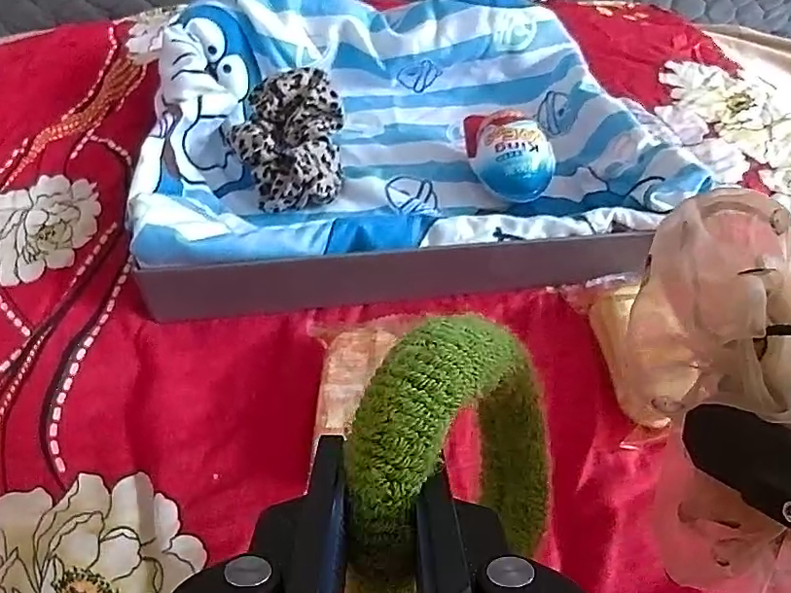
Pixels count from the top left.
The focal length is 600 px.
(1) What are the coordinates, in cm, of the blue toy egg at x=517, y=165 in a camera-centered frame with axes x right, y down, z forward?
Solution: [7.5, -7.7, 33.4]
